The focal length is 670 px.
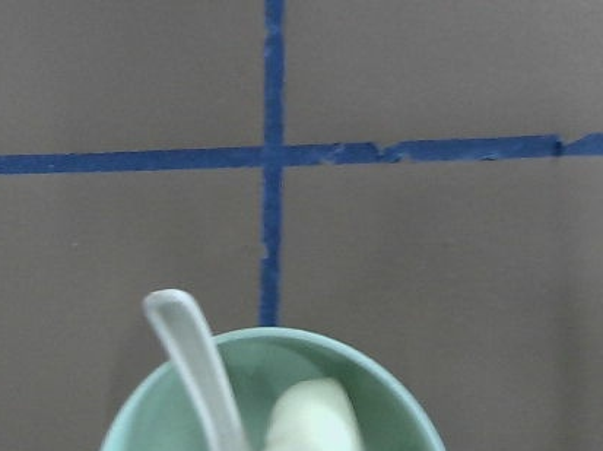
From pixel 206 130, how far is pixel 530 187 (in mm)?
152

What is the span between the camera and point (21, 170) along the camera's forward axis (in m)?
0.342

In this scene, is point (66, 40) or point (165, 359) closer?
point (165, 359)

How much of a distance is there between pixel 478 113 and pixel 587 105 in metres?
0.047

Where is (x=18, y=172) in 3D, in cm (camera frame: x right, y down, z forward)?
(-14.3, -2.7, 34.2)

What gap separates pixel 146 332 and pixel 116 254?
1.58 inches

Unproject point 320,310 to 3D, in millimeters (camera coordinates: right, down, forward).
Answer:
(9, 38, 306)

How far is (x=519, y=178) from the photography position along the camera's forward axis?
0.294m

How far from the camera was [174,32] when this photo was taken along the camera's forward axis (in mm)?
333

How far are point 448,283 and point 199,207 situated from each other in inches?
4.76

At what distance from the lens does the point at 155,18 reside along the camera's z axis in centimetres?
33.6

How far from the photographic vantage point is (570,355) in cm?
28.3

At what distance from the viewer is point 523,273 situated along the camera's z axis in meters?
0.290

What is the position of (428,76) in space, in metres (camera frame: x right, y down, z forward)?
(0.058, -0.068, 0.306)

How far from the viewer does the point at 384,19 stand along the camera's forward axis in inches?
12.32

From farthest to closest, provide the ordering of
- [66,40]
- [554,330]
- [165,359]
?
[66,40], [165,359], [554,330]

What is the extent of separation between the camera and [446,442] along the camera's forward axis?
290 millimetres

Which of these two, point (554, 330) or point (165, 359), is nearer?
point (554, 330)

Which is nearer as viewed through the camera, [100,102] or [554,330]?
[554,330]

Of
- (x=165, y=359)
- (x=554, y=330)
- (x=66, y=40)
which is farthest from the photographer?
(x=66, y=40)

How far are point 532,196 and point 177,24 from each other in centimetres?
18.9

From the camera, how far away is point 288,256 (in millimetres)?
311

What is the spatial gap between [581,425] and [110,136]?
251mm
